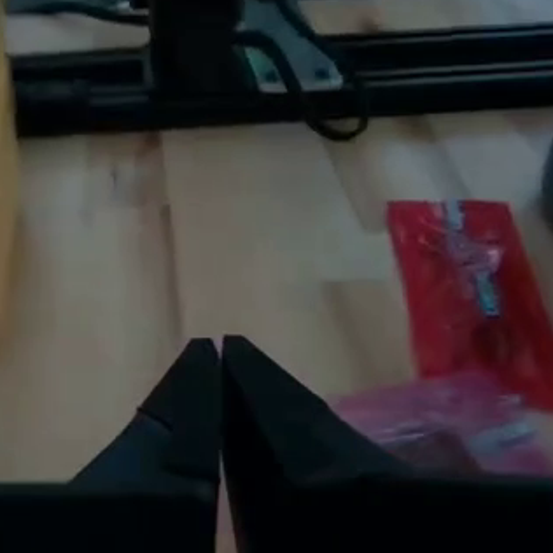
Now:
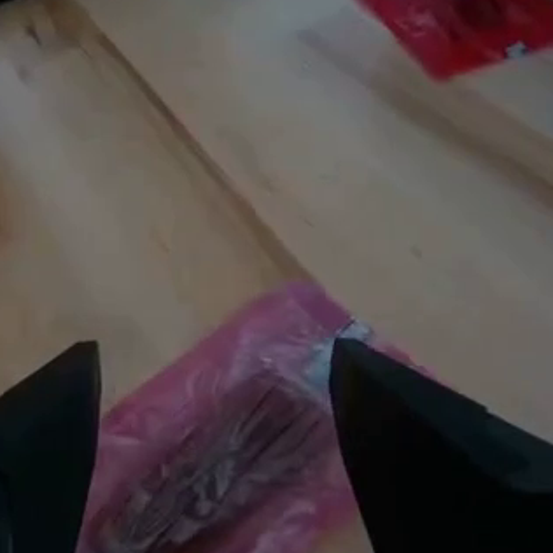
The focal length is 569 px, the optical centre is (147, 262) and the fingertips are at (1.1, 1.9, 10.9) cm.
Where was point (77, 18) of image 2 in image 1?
[156, 180]
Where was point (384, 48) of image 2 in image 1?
[394, 333]
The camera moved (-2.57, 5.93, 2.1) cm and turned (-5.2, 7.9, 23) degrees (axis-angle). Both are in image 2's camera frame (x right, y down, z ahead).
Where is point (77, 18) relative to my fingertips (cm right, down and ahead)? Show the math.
Match in image 1: (156, 180)
Lens distortion: small
Corrected for the turn = (156, 180) rotated by (5.2, -7.9, -23) degrees = (34, 145)
Parallax in y = 145 - 18 = 127 px
Pixels from centre = 145 - 262 = -117 px
Depth = (focal length * move down - pixels from centre * move ahead) / parallax = (569 * 5.93 - (-117) * 2.1) / 127 = (3374.17 - (-245.7)) / 127 = 3619.87 / 127 = 28.5 cm
Right of the camera = (x - centre x) * depth / focal length = (77 - 147) * 28.5 / 569 = -3.5 cm
Down from the camera = (y - centre y) * depth / focal length = (18 - 262) * 28.5 / 569 = -12.2 cm
From the fingertips = (right, down, depth) - fingertips = (-3.5, -12.2, 28.5) - (1.1, 1.9, 10.9) = (-4.6, -14.1, 17.6) cm
Between the fingers? no
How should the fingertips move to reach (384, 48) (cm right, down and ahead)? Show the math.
Match in image 1: (394, 333)
Lens distortion: small
Corrected for the turn = (394, 333) rotated by (5.2, -7.9, -23) degrees = (305, 198)
Parallax in y = 198 - 48 = 150 px
Pixels from centre = 198 - 262 = -64 px
Depth = (focal length * move down - pixels from centre * move ahead) / parallax = (569 * 5.93 - (-64) * 2.1) / 150 = (3374.17 - (-134.4)) / 150 = 3508.57 / 150 = 23.4 cm
Right of the camera ~ 9.8 cm
Down from the camera ~ -8.9 cm
From the fingertips = (right, down, depth) - fingertips = (9.8, -8.9, 23.4) - (1.1, 1.9, 10.9) = (8.7, -10.8, 12.5) cm
Between the fingers? no
